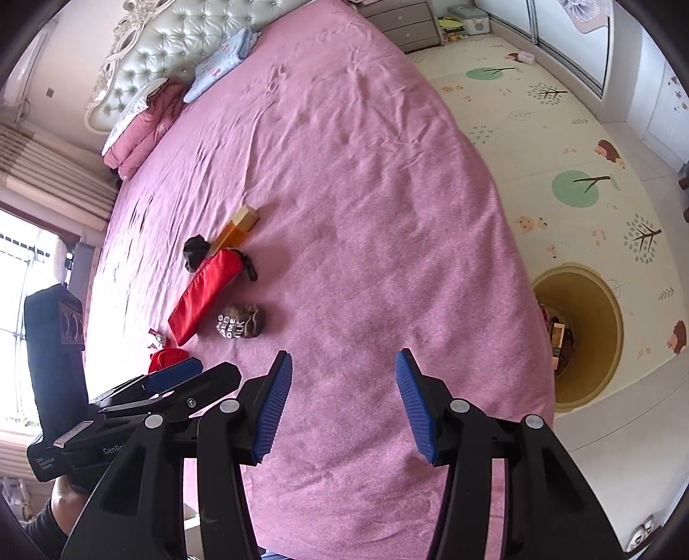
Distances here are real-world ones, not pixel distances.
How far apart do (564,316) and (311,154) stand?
2.496 ft

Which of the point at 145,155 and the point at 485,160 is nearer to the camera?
the point at 485,160

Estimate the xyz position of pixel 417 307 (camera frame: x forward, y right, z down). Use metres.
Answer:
(0.267, 0.077, 0.019)

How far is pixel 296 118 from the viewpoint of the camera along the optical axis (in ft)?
1.46

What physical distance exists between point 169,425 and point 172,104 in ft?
6.16

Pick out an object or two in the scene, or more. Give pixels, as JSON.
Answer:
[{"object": "yellow bin", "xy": [607, 302]}, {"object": "patterned play mat", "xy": [560, 129]}]

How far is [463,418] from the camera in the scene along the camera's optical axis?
0.230 ft

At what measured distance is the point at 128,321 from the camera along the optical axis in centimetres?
63.1

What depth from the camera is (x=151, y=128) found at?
103.2cm

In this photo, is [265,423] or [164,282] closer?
[265,423]

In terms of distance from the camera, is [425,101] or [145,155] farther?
[145,155]

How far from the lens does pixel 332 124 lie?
0.40 m

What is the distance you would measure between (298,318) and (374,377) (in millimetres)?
121

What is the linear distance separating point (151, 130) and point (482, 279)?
5.841 feet

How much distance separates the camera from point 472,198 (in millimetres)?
272

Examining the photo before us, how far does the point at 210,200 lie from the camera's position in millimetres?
521

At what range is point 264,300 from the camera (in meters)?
0.36

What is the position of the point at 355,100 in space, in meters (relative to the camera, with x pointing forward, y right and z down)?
(0.389, 0.022, -0.342)
